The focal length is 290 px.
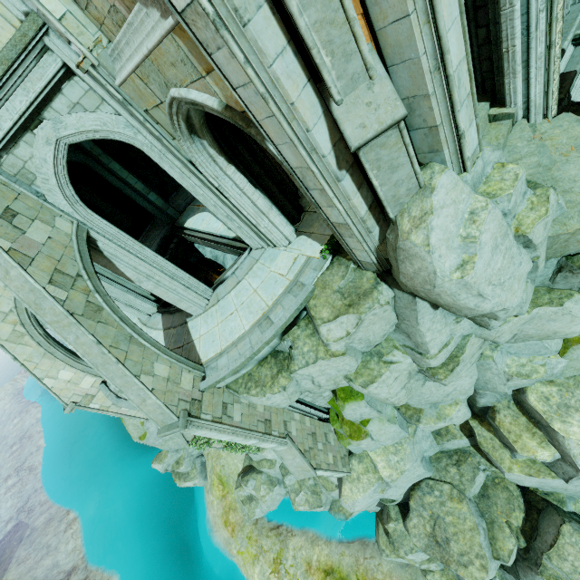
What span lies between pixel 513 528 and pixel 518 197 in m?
13.1

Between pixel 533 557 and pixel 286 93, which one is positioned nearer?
pixel 286 93

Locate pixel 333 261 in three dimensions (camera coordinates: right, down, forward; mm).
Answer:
(1210, -802, 8148)

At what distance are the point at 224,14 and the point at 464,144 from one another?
3.78 m

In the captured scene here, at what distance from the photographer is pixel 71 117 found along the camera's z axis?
6.39m

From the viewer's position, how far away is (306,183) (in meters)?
5.23

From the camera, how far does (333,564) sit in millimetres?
16750

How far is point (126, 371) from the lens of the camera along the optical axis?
6.83 metres

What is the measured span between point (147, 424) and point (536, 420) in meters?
23.1

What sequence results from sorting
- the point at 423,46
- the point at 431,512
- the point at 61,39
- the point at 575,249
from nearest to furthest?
the point at 423,46
the point at 61,39
the point at 575,249
the point at 431,512

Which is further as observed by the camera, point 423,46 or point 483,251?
point 483,251

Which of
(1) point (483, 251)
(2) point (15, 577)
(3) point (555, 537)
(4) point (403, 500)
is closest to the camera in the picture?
(1) point (483, 251)

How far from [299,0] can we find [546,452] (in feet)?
43.8

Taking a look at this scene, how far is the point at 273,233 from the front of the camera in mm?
9000

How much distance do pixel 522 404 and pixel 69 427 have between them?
59183mm

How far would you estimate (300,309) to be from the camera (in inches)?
310

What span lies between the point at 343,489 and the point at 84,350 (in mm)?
13134

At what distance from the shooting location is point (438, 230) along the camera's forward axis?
186 inches

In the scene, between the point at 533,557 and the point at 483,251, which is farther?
the point at 533,557

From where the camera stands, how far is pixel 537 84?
6.72 m

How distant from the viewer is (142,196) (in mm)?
15430

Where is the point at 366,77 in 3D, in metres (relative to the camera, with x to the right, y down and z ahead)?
(1.00, -2.77, 3.78)

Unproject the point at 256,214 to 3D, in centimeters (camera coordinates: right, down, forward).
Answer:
(-99, -220, 841)
